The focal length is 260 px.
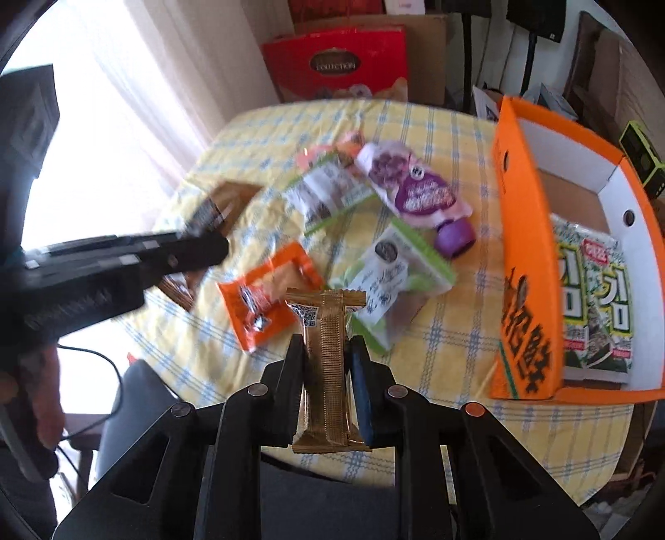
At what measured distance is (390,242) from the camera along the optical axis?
175 mm

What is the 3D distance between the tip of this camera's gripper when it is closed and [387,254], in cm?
7.7

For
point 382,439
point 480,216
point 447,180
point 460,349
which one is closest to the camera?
point 382,439

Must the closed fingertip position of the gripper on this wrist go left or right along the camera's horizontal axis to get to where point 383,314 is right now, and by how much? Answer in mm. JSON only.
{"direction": "right", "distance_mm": 36}

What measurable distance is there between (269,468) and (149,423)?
0.113 m

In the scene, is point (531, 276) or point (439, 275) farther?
point (439, 275)

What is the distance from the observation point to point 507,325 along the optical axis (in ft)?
0.441

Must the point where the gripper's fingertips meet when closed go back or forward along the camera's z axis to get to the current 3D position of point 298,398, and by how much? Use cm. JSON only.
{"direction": "back", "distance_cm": 5.0}

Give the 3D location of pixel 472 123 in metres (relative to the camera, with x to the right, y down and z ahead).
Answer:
(0.180, -0.187, 0.234)

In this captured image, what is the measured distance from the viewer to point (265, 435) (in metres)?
0.064

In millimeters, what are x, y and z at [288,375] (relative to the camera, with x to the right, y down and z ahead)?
(-14, 36, 87)

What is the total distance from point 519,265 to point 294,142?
0.862ft

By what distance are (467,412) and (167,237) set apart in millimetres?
165

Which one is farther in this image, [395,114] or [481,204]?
[395,114]

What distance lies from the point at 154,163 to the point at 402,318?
497mm

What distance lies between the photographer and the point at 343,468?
0.129m

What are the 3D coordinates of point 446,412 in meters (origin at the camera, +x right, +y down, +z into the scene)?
(0.039, 0.044, 0.067)

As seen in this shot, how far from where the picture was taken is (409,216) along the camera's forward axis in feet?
0.562

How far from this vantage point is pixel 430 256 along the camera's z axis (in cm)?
16.4

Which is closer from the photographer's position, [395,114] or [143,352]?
[143,352]

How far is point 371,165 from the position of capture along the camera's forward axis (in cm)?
19.4

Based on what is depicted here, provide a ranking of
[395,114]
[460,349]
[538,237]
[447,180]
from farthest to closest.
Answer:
[395,114] → [447,180] → [460,349] → [538,237]

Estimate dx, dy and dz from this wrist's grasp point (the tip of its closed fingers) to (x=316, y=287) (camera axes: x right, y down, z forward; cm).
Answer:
(-0.8, -2.8, 5.9)

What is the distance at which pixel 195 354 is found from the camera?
7.33 inches

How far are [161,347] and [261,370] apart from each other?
111 mm

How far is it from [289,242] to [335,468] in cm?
17.6

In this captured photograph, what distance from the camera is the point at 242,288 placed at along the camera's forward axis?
19.4 cm
